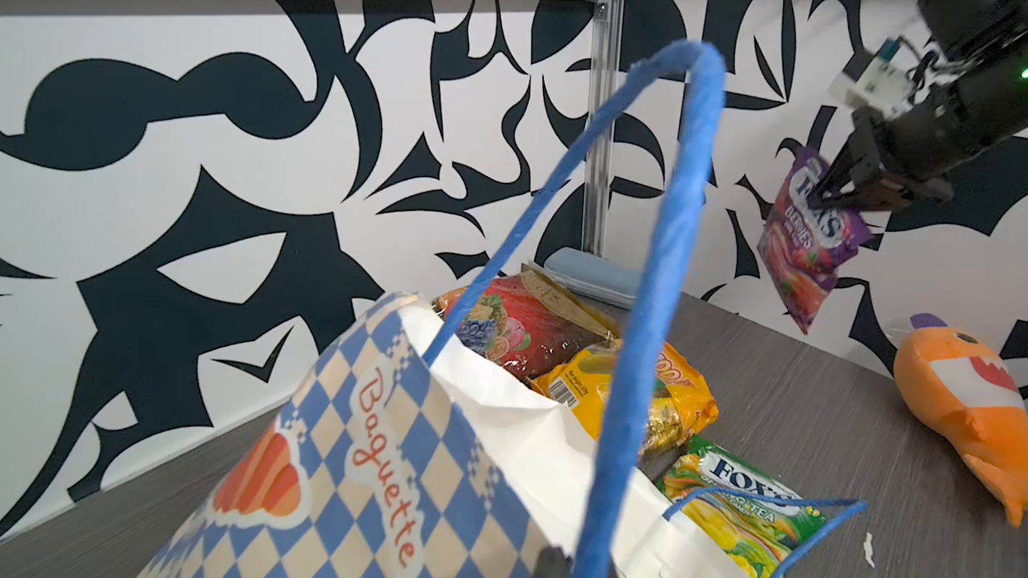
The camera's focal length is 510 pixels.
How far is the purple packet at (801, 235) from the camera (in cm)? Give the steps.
Actual size ≈ 9.3 cm
Edges: (768, 214), (842, 263)
Apparent size = sqrt((842 - 768)^2 + (263 - 214)^2) = 89 px
Depth = focal length * actual size / apparent size = 510 * 9.3 / 89 = 53.3 cm
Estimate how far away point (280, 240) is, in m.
0.557
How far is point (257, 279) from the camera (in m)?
0.549
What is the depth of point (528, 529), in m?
0.106
